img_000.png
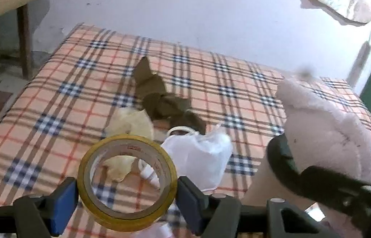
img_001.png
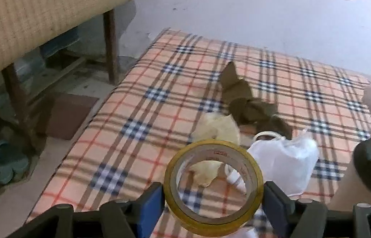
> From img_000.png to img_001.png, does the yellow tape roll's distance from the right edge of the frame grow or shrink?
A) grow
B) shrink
B)
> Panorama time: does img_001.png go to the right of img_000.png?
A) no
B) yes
A)
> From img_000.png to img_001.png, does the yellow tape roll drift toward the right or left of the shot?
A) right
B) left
A)
